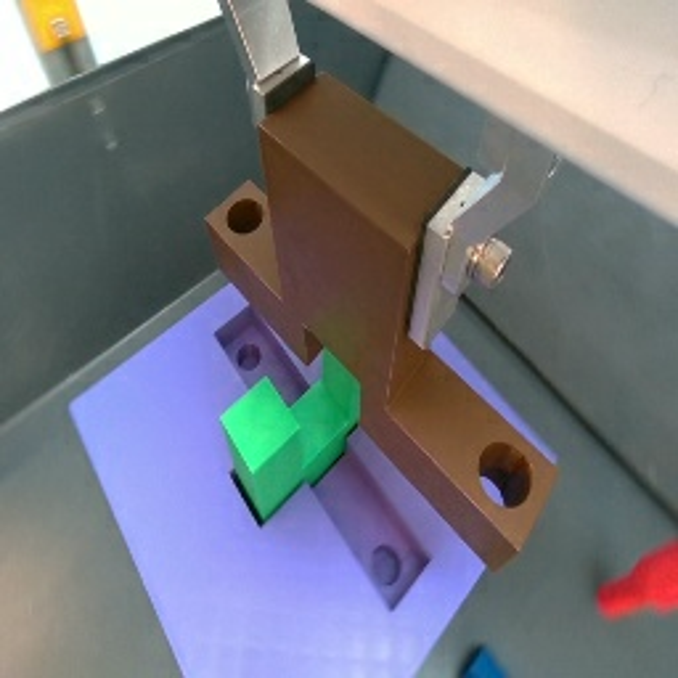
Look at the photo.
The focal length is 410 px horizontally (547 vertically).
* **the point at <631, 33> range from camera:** 56 mm
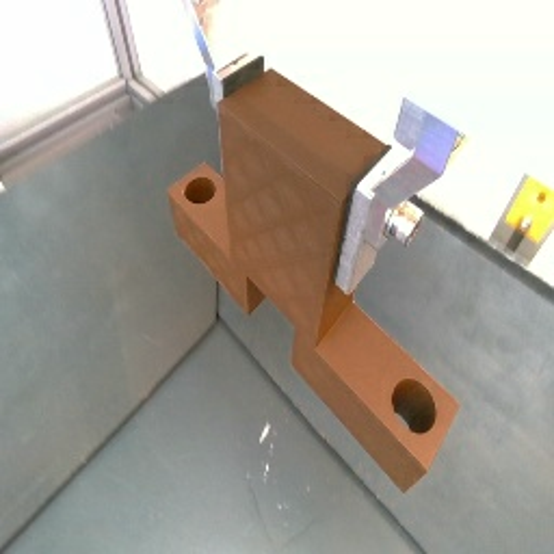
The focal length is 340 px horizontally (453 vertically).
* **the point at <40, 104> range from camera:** 680 mm
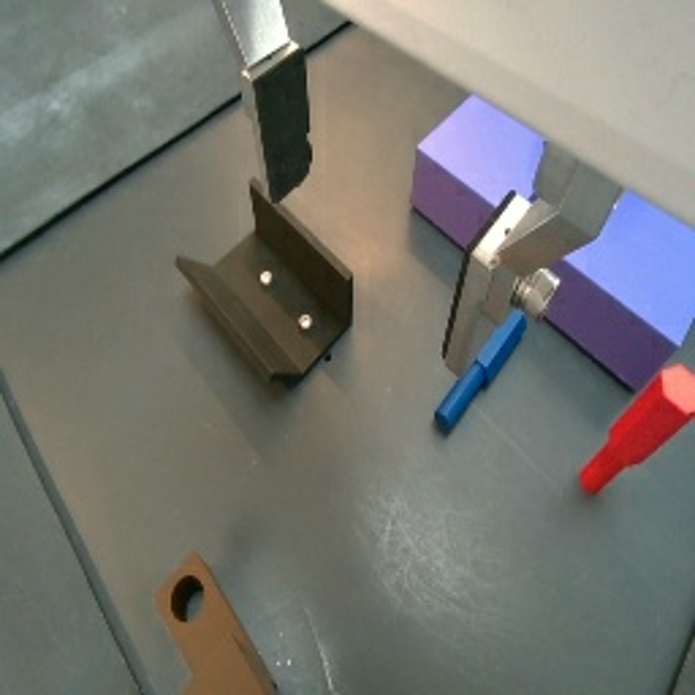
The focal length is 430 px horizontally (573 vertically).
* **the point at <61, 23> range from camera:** 404 mm
